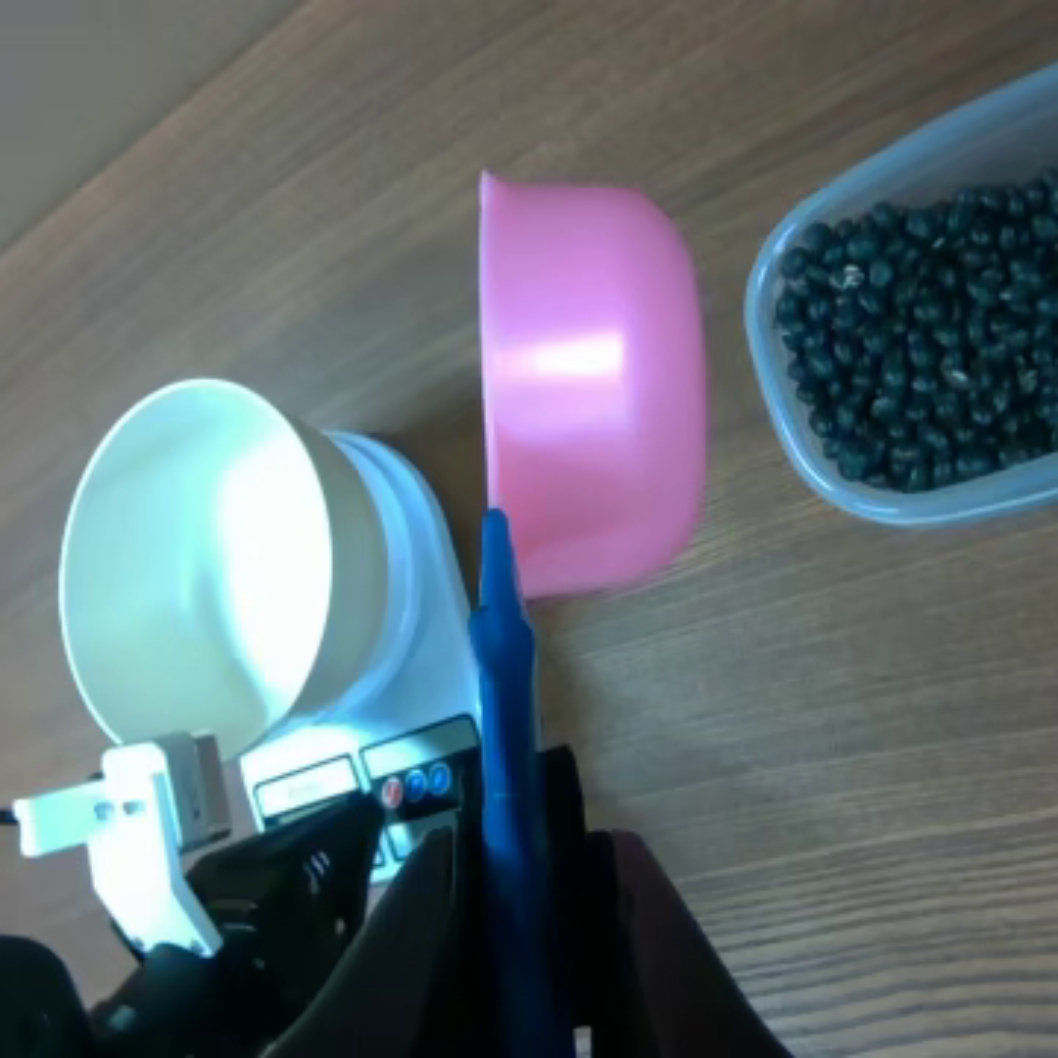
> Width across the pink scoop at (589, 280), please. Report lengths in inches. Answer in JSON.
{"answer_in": 1.3}
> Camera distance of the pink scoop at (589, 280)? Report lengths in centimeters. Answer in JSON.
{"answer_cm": 13.9}
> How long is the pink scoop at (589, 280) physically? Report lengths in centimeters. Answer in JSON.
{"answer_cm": 6.2}
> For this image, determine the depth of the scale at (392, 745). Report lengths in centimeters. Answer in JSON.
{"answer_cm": 44.3}
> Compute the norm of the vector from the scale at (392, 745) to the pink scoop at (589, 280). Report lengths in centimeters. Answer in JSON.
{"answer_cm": 34.1}
